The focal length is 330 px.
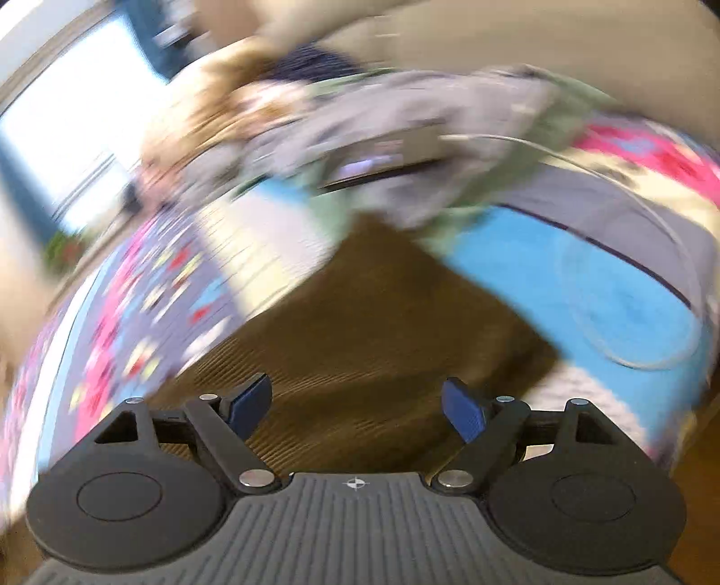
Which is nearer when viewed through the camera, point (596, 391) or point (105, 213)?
point (596, 391)

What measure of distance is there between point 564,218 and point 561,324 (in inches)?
5.00

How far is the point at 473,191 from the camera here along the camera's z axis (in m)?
0.32

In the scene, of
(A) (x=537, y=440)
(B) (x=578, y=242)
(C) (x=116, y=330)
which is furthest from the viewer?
(C) (x=116, y=330)

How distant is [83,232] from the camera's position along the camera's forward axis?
5.893ft

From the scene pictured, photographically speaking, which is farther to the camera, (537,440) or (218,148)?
(218,148)

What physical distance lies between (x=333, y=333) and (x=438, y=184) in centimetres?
17.8

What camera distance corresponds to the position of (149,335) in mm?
521

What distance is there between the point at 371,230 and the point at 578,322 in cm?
20.8

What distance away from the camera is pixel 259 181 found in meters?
0.84

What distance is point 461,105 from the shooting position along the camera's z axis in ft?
1.17

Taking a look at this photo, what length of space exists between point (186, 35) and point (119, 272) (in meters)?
1.89

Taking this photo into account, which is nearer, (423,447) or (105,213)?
(423,447)

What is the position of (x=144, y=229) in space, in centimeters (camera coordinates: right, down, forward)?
(-97.6, -33.2, 130.0)

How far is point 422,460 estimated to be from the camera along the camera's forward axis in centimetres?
18.2

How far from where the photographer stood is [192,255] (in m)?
0.70

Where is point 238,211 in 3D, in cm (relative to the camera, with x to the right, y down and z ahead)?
(-28.3, -21.6, 75.2)

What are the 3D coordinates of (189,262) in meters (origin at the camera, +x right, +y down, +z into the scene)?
(-0.369, -0.086, 0.674)

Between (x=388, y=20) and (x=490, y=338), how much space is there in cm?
98.5

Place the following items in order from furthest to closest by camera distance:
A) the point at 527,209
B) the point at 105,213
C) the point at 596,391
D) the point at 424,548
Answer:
the point at 105,213 → the point at 527,209 → the point at 596,391 → the point at 424,548

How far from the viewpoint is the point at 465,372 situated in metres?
0.23

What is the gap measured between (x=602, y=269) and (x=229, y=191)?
0.95 m

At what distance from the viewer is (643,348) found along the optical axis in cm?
17.9
